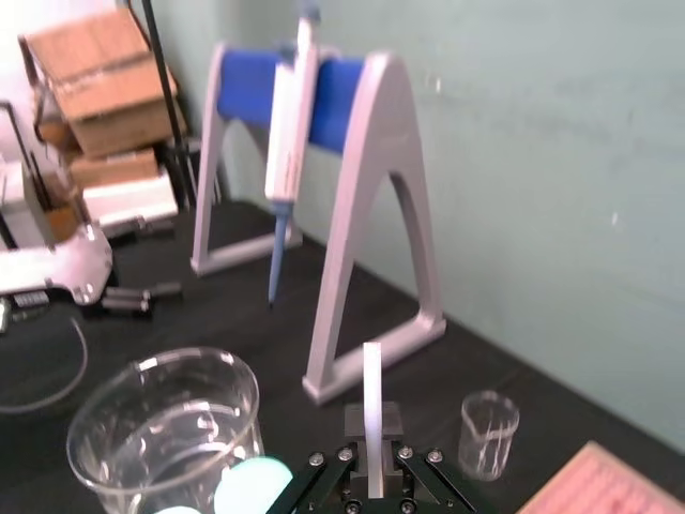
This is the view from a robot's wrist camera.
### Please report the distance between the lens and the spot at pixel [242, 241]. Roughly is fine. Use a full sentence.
The range from the camera to the spot at pixel [242, 241] is 66 cm.

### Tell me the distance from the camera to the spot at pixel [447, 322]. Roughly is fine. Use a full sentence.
In this image, the depth of the spot at pixel [447, 322] is roughly 46 cm.

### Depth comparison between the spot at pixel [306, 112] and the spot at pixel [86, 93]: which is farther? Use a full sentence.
Between the spot at pixel [306, 112] and the spot at pixel [86, 93], the one lying at greater depth is the spot at pixel [86, 93].

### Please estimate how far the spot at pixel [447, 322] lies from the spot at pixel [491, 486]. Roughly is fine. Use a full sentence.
In the real scene, the spot at pixel [447, 322] and the spot at pixel [491, 486] are separated by 19 cm, point to point.

